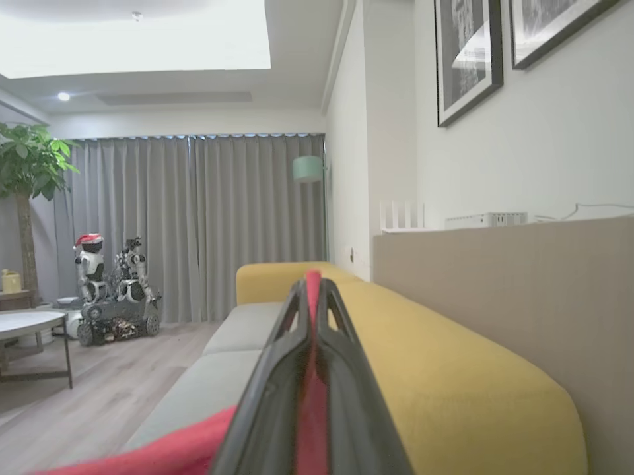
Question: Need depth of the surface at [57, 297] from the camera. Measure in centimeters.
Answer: Approximately 339 centimeters.

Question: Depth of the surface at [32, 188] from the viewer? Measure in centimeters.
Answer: Looks like 280 centimeters.

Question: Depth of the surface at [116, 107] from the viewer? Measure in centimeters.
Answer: That's 354 centimeters.

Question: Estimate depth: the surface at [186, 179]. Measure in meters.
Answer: It's roughly 3.63 meters from the lens.

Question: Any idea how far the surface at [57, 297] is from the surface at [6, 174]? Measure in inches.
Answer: Close to 57 inches.

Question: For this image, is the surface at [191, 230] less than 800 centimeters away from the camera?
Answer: Yes

